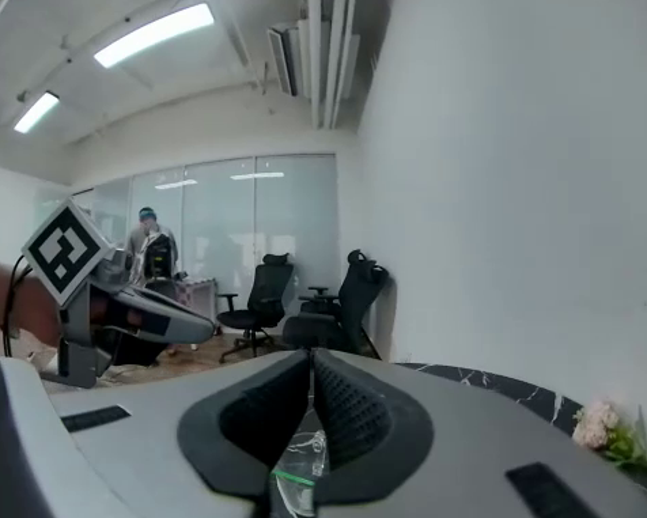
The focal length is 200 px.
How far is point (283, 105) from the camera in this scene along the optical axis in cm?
257.7

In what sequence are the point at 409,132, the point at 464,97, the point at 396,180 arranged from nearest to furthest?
the point at 464,97, the point at 409,132, the point at 396,180

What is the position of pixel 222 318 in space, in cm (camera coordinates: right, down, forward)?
(-103.7, 62.9, 194.2)

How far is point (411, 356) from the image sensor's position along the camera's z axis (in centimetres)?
121.8

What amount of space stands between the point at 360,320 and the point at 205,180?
9.030 ft

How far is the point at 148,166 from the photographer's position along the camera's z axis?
97.41 inches

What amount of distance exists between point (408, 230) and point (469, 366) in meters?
0.83

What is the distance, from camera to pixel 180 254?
2598 millimetres

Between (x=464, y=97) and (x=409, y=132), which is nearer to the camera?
(x=464, y=97)

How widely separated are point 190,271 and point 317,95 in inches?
112.89

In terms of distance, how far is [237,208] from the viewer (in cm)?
262.8

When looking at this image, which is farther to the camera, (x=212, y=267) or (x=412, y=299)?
(x=212, y=267)

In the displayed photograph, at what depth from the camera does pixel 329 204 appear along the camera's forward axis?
2691mm

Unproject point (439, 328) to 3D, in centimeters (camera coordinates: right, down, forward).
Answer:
(56.3, 33.8, 90.8)

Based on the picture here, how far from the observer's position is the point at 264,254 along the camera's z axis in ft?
8.78

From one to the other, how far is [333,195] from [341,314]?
5.212ft

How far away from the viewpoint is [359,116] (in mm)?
2288

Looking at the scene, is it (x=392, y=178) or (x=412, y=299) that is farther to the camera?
(x=392, y=178)

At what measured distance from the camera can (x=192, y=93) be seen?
7.261 feet

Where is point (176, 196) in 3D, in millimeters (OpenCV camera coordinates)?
(-2196, -920, 2550)

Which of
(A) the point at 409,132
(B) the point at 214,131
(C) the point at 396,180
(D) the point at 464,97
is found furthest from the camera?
(B) the point at 214,131

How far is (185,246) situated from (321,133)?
2.56 meters

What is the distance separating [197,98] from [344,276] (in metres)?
3.68
